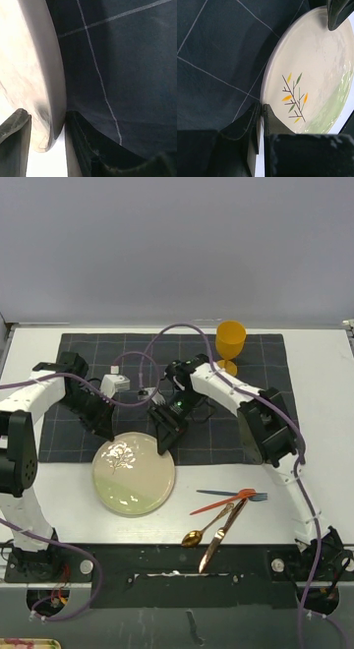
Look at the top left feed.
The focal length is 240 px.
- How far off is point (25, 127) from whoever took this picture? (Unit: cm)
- Estimated at 11.6 centimeters.
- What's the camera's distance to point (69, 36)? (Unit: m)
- Roughly 0.150 meters.
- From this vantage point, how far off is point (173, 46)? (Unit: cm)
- The depth is 11.1 centimeters.
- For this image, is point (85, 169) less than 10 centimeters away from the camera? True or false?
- True.
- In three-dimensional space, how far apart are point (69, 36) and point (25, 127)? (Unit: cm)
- Just about 6.5 centimeters.
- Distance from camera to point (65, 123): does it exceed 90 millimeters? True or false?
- True.
